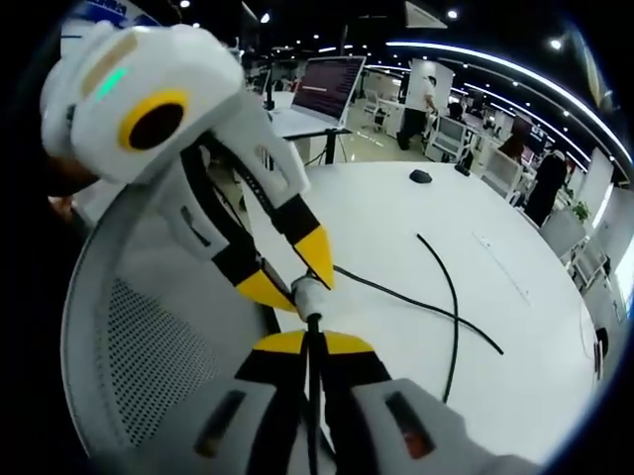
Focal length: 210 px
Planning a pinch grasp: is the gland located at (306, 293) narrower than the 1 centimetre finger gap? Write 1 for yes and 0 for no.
0
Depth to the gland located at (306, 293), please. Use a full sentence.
Relative to the camera, the gland located at (306, 293) sits at a depth of 12 centimetres.
